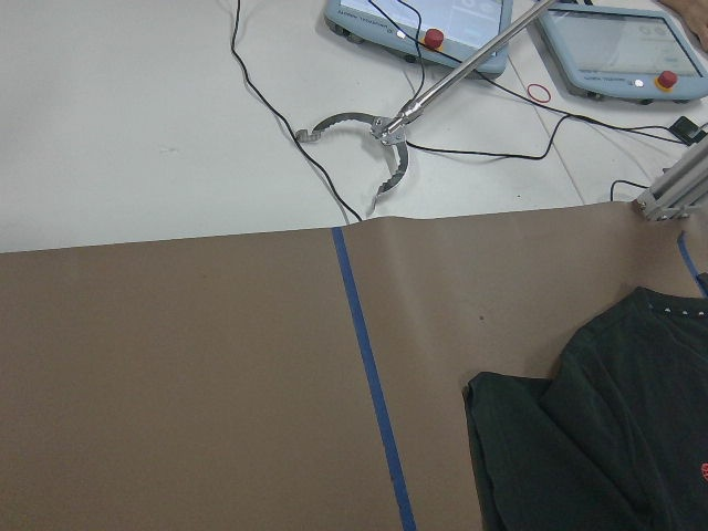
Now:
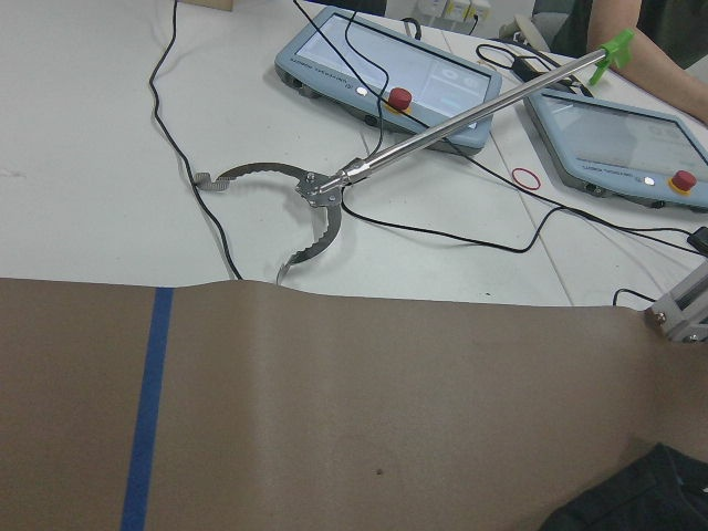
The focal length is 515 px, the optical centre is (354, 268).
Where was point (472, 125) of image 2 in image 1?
[494, 53]
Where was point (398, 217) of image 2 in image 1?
[446, 143]
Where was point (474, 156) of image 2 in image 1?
[496, 79]
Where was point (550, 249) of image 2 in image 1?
[561, 153]
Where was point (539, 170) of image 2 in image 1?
[549, 84]
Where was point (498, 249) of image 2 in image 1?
[522, 159]
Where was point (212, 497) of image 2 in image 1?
[400, 338]
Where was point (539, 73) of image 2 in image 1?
out of view
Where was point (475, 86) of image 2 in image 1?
[490, 11]
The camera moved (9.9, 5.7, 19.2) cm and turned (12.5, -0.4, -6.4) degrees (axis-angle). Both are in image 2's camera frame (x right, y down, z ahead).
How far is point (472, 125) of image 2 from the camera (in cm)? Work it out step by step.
Same point in image 1: (494, 53)
Lens distortion: small
Corrected for the turn = (494, 53) rotated by (-12.5, 0.4, 6.4) degrees = (505, 191)
Shift in y = 191 − 125 = 66 px
Pixels from centre = 191 − 268 = -77 px
Depth = (focal length × move down − pixels from centre × move ahead) / shift = (515 × 5.7 − (-77) × 19.2) / 66 = (2935.5 − (-1478.4)) / 66 = 4413.9 / 66 = 66.9 cm
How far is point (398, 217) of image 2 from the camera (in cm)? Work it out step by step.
Same point in image 1: (446, 143)
Lens distortion: small
Corrected for the turn = (446, 143) rotated by (-12.5, 0.4, 6.4) degrees = (454, 268)
Shift in x = 454 − 398 = 56 px
Pixels from centre = 454 − 354 = 100 px
Depth = (focal length × move right − pixels from centre × move ahead) / shift = (515 × 9.9 − 100 × 19.2) / 56 = (5098.5 − 1920) / 56 = 3178.5 / 56 = 56.8 cm
